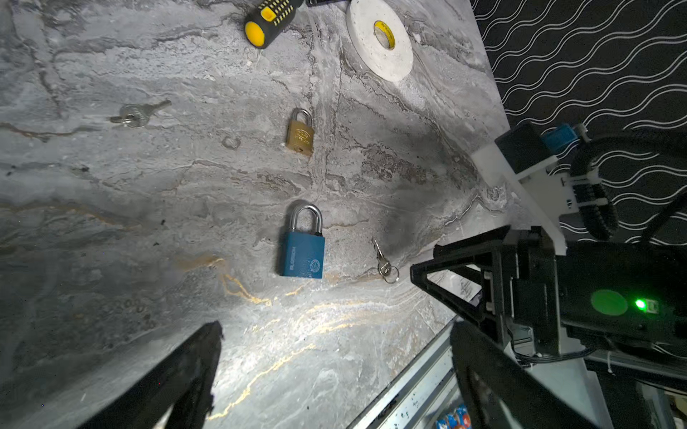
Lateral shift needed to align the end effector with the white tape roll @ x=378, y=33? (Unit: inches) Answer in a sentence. Relative to the jaws, the side-to-side position of the white tape roll @ x=378, y=33 is 2.5 in right.
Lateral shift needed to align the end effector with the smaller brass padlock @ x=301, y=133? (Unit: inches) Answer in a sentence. Relative to the jaws, the side-to-side position of the smaller brass padlock @ x=301, y=133 is 1.2 in left.
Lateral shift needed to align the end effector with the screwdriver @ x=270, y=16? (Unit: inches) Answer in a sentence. Relative to the jaws, the side-to-side position of the screwdriver @ x=270, y=16 is 2.2 in left.
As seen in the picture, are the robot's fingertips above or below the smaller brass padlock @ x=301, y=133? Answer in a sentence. In the picture, the robot's fingertips are below the smaller brass padlock @ x=301, y=133.
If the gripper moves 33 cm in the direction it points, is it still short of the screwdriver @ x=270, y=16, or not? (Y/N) N
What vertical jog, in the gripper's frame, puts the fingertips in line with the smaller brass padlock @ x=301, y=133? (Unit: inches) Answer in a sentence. For the arm to point straight at the smaller brass padlock @ x=301, y=133, its up/down shift in the tool frame is 1.5 in up.
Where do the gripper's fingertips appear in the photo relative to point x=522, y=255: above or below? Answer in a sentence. The gripper's fingertips appear below point x=522, y=255 in the photo.
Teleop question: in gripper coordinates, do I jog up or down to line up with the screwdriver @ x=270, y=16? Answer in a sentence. In the gripper's own frame, pointing straight at the screwdriver @ x=270, y=16 requires the gripper to move up.
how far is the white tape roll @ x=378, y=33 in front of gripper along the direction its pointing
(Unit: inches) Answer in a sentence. Ignoring sideways offset, the white tape roll @ x=378, y=33 is ahead of the fingertips along the approach axis by 13.5 in.
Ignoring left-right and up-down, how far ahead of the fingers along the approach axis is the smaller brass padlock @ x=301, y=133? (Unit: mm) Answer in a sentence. The along-axis distance from the fingertips to the smaller brass padlock @ x=301, y=133 works out to 170 mm.
